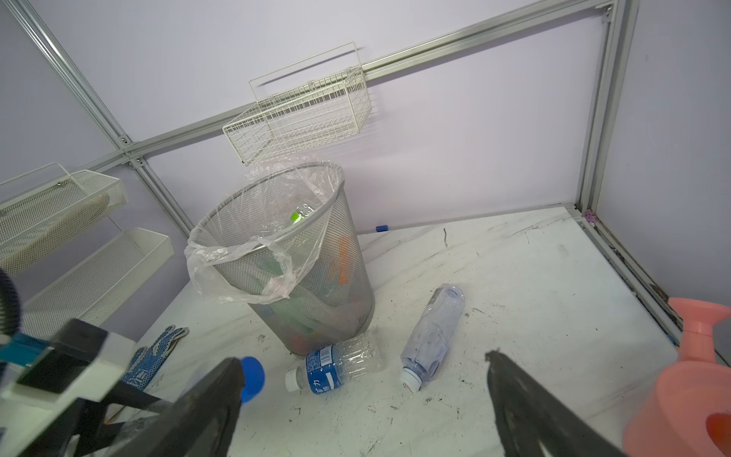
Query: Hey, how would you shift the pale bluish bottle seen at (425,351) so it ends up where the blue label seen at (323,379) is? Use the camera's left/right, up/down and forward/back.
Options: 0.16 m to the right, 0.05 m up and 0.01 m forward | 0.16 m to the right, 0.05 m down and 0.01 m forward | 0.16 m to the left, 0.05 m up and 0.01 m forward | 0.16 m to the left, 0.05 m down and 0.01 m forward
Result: 0.16 m to the left, 0.05 m down and 0.01 m forward
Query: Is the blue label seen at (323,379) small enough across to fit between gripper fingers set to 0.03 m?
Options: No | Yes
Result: No
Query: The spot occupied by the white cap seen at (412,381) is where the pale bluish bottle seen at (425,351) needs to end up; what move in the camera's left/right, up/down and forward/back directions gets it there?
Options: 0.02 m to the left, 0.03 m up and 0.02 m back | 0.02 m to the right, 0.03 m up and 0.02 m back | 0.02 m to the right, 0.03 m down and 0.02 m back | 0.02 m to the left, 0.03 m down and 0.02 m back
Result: 0.02 m to the left, 0.03 m down and 0.02 m back
